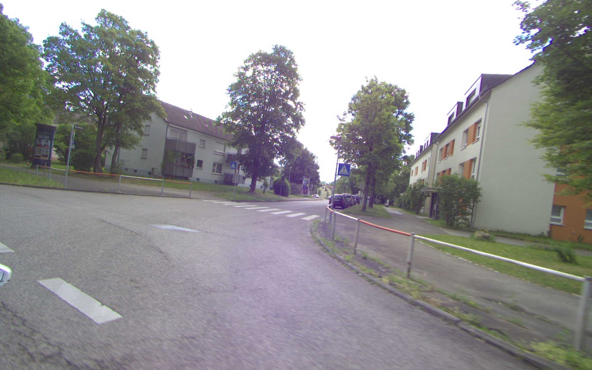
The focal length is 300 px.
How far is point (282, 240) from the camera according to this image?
30.1ft

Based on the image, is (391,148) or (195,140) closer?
(391,148)

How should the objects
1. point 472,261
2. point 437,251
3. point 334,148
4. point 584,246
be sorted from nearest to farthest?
point 472,261 → point 437,251 → point 584,246 → point 334,148

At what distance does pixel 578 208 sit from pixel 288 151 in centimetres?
2460

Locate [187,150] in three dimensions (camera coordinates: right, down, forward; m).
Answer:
(-12.56, -4.77, 34.81)

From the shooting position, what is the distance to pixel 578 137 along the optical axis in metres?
7.28

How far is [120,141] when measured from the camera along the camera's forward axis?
25.7m

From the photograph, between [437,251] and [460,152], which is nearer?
[437,251]

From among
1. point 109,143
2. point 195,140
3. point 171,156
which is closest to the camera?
point 109,143

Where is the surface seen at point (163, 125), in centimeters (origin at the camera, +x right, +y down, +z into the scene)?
(-1480, -724, 3376)

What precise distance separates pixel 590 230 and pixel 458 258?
53.5ft

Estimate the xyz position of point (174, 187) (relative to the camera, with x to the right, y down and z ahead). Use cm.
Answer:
(-1130, -51, 2792)

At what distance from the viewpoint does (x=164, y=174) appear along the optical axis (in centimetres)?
3396

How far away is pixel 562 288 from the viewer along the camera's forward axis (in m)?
6.83

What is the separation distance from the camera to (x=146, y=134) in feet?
116

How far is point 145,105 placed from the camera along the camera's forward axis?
1028 inches

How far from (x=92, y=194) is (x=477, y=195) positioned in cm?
2240

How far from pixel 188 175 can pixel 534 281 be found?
33.9m

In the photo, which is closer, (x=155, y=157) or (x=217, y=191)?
(x=217, y=191)

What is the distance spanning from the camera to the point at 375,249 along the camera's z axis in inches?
352

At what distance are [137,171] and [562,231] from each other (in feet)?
130

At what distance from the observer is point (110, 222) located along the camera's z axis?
8.51 m

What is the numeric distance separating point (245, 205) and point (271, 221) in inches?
331
